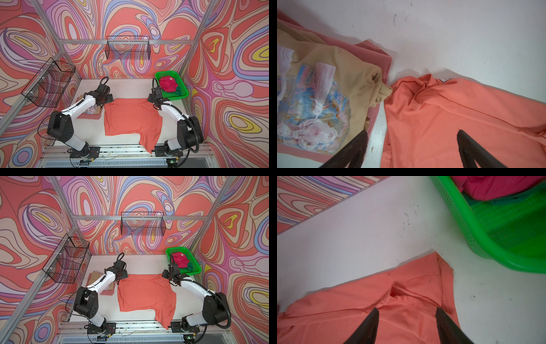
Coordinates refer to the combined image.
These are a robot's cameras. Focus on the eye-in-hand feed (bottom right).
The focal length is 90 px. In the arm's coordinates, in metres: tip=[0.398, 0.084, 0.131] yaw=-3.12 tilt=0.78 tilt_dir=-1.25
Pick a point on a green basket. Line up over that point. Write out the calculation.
Green basket: pixel (492, 248)
Going straight down, the gripper lands at: (419, 300)
Offset right in the picture ≈ 0.095 m
Offset up in the picture ≈ 0.061 m
Picture right, in the arm's axes = (cos(yaw), sin(yaw)) = (cos(-3.12), sin(-3.12)) = (-1.000, -0.022)
Picture up, in the arm's axes = (-sin(yaw), cos(yaw)) = (0.022, -1.000)
Move = offset right * picture right + offset up * picture up = 0.095 * (-1.000, -0.022) + 0.061 * (0.022, -1.000) = (-0.094, -0.063) m
Goal = tip + move = (0.398, 0.084) + (-0.094, -0.063) = (0.304, 0.021) m
Distance to move = sqrt((-0.094)^2 + (-0.063)^2) = 0.113 m
Lined up before moving (within 0.02 m)? 0.113 >= 0.02, so no
